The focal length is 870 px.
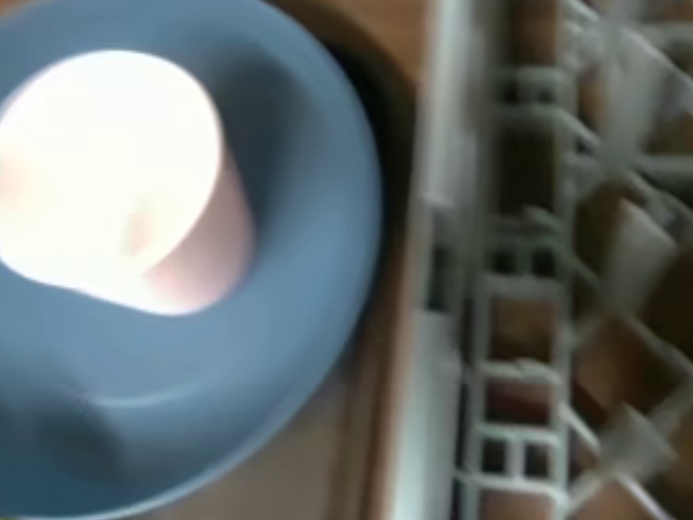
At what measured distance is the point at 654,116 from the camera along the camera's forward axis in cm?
31.5

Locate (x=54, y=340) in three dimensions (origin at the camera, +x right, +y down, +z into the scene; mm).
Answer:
(-114, 31, 340)

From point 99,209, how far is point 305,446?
0.114 meters

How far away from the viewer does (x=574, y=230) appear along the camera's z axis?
310mm

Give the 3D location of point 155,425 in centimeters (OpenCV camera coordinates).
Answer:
(-6.9, 5.9, 32.1)

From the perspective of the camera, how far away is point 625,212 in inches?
12.01

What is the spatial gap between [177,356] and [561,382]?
140 millimetres

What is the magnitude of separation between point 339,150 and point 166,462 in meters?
0.124

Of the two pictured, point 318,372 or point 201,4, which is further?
point 201,4

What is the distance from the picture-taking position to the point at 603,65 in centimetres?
32.7

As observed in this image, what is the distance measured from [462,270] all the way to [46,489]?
16.0 cm

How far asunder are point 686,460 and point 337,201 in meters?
0.147

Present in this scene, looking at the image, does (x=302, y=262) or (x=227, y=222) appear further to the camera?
(x=302, y=262)

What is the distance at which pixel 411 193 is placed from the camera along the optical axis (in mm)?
335

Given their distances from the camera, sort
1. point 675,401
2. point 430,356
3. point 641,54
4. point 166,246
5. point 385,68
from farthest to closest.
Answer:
point 385,68
point 641,54
point 675,401
point 166,246
point 430,356

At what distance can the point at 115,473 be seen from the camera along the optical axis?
1.010 ft

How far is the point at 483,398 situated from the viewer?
0.962 ft

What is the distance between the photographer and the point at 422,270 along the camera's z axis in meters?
0.223

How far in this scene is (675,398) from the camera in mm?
295

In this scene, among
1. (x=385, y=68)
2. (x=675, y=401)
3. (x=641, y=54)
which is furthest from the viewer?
(x=385, y=68)

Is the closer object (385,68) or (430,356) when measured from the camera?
(430,356)

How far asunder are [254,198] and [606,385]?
14.7 centimetres

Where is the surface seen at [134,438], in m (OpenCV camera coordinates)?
(-0.077, 0.064, 0.320)
